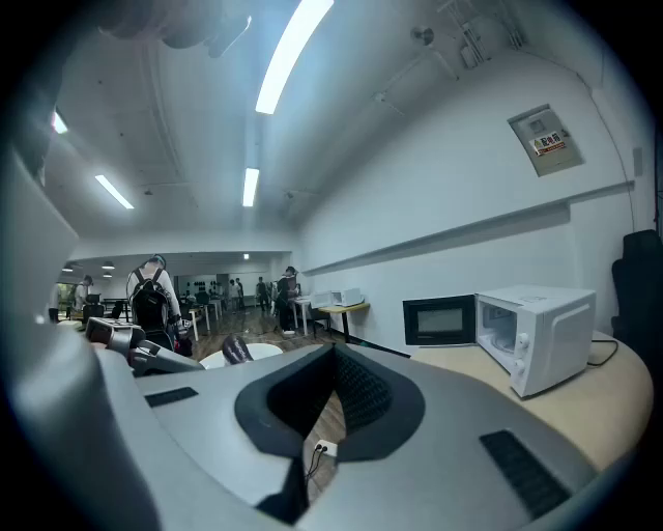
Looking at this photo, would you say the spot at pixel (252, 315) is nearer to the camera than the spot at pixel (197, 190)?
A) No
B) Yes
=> A) No
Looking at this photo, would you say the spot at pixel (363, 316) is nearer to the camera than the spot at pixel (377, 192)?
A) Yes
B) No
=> B) No
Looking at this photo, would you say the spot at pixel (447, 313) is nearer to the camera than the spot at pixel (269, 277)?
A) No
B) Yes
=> B) Yes
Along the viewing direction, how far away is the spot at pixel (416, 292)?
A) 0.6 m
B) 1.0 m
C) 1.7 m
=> C) 1.7 m
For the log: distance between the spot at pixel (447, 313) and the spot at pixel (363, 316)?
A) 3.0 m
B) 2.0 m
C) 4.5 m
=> B) 2.0 m
